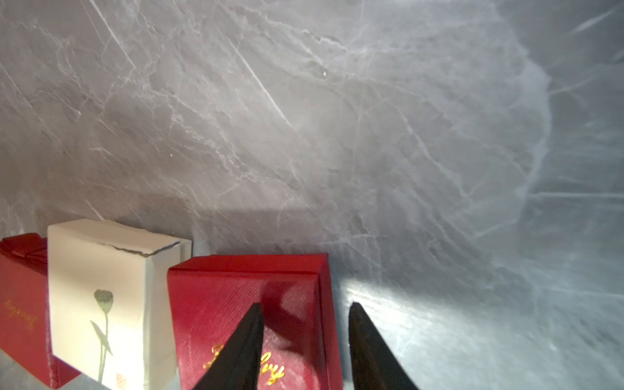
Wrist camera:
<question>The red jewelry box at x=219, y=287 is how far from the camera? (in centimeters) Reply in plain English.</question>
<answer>The red jewelry box at x=219, y=287 has a depth from the camera of 10.4 centimeters.</answer>
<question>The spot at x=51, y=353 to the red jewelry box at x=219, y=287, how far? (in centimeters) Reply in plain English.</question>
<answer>Between the spot at x=51, y=353 and the red jewelry box at x=219, y=287, the distance is 16.6 centimeters.</answer>
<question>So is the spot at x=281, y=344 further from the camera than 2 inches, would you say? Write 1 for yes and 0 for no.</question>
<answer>1</answer>
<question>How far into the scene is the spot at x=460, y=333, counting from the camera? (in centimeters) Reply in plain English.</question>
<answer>The spot at x=460, y=333 lies at roughly 10.8 centimeters from the camera.</answer>
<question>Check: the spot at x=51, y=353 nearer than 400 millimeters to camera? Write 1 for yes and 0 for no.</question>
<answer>1</answer>
